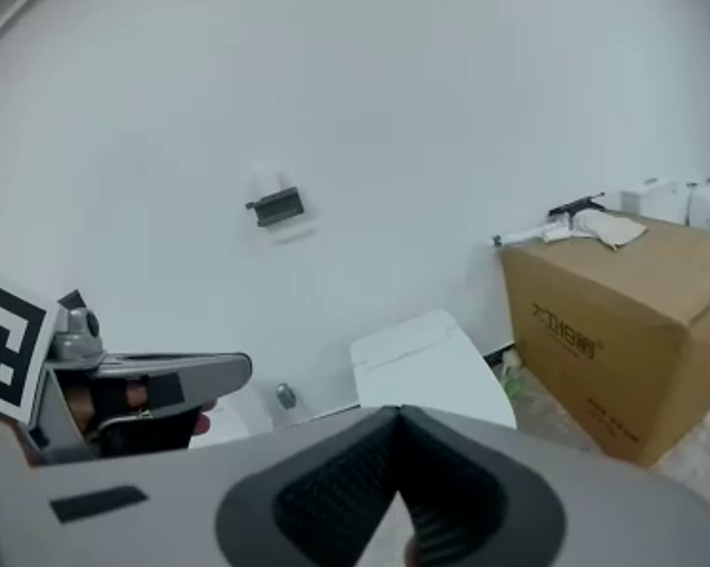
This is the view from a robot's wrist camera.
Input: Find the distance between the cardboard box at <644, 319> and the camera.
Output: Around 480 mm.
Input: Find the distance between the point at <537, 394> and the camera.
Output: Around 1092 mm.
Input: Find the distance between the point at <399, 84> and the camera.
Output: Around 909 mm.
